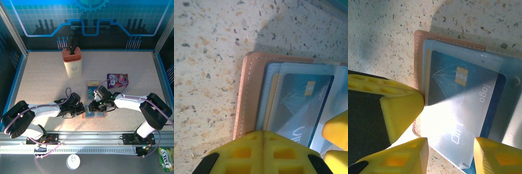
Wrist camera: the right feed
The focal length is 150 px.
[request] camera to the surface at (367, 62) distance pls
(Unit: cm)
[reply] Roughly 19.6 centimetres from the viewpoint.
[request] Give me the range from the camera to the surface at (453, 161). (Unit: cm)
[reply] I'd estimate 12.4 centimetres.
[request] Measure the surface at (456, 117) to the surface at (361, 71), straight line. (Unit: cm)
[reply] Close to 16.1 centimetres.
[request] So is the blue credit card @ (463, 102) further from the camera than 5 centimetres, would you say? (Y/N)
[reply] Y
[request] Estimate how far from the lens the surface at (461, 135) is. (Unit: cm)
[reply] Around 11.1 centimetres.
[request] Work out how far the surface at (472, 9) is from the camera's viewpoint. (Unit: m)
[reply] 0.091 metres.
